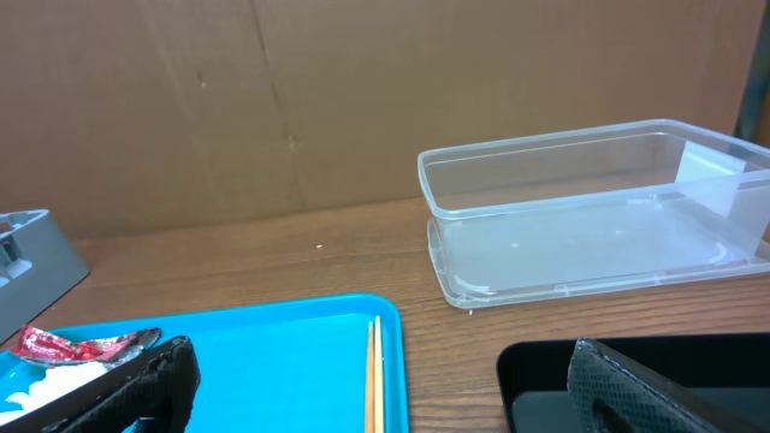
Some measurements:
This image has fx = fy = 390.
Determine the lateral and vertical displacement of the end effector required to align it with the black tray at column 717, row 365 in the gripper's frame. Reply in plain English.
It's 22.2 cm to the right and 12.6 cm down.
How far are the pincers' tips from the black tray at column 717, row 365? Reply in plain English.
Around 28.3 cm to the black tray.
